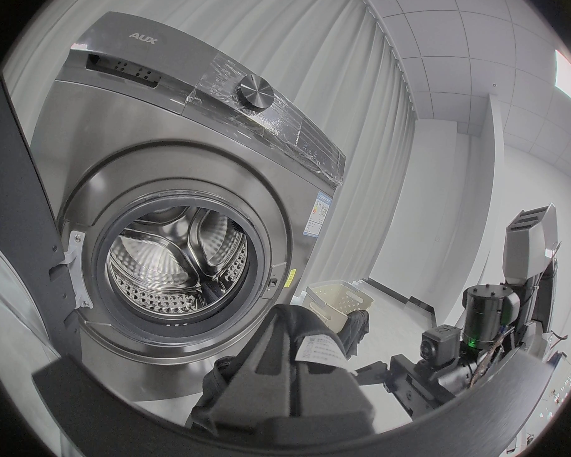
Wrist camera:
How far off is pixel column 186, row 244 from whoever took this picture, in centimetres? About 50.6 centimetres from the camera.
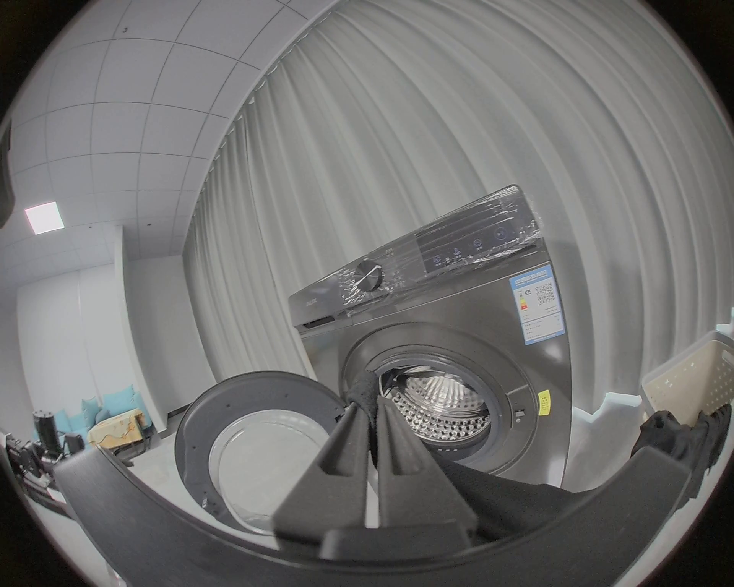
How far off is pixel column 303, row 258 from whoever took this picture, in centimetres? About 107.1 centimetres from the camera.
